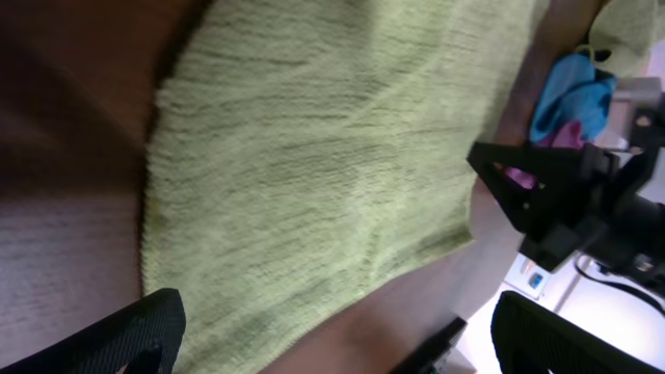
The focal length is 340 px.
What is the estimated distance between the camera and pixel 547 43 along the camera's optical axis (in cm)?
32.5

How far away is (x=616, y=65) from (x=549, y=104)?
3.45 inches

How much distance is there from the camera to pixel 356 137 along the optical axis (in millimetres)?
174

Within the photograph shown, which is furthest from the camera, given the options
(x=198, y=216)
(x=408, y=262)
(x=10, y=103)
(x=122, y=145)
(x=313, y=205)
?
(x=408, y=262)

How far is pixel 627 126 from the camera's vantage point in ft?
0.68

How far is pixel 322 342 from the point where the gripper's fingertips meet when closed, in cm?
19.1

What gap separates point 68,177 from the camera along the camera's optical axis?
9.2 centimetres

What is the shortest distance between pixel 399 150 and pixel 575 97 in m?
0.36

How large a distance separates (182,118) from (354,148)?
91 millimetres

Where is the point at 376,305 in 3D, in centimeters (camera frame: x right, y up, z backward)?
(3.9, -11.0, -31.4)

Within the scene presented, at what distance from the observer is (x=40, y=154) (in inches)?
3.37

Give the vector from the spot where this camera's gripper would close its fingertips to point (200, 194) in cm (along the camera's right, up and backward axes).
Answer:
(-4.8, 3.1, -2.8)

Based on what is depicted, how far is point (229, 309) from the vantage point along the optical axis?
0.16 meters

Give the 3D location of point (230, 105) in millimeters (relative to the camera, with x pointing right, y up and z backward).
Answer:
(-36, 29, -117)

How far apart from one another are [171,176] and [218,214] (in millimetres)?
26

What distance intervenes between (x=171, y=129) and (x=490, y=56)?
229 millimetres

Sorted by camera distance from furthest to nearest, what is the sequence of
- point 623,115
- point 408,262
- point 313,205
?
point 408,262 > point 623,115 > point 313,205

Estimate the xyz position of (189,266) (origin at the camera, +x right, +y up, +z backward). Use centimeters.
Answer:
(-5.8, -3.1, -13.4)

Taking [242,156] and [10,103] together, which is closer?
[10,103]

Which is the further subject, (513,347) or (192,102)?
(192,102)

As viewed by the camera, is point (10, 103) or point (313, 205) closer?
point (10, 103)

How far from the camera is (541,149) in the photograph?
25.8 centimetres

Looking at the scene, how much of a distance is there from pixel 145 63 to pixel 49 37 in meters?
0.02

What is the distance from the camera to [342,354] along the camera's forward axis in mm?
310

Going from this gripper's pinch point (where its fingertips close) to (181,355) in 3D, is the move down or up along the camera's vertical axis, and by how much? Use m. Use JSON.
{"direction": "down", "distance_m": 0.044}

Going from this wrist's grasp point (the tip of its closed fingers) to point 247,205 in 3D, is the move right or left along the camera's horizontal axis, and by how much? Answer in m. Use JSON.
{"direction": "left", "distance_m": 0.035}

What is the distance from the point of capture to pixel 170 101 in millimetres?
103
